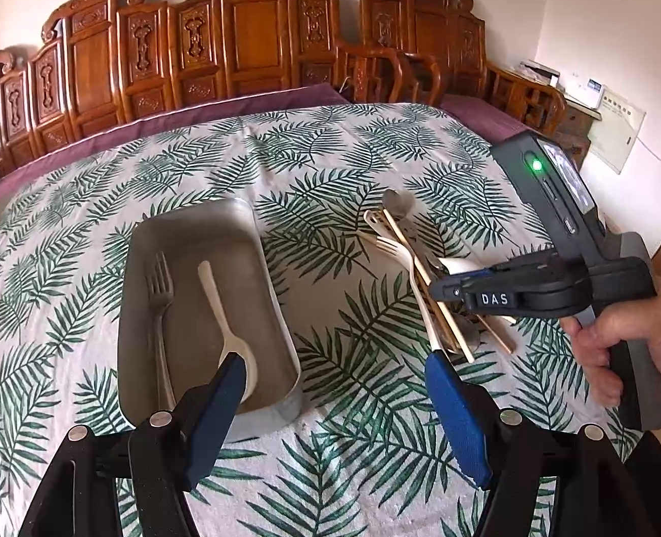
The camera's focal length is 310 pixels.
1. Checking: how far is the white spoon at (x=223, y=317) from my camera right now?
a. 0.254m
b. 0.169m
a. 0.254m
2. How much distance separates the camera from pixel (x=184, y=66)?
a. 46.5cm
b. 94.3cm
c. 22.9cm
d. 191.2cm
b. 94.3cm
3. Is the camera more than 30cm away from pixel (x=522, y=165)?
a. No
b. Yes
a. No
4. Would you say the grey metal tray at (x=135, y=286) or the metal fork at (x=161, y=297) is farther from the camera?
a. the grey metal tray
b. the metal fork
b. the metal fork
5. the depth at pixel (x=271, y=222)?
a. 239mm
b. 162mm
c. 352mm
c. 352mm
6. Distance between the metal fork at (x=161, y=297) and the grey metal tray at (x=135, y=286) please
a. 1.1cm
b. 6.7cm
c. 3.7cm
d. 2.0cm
c. 3.7cm
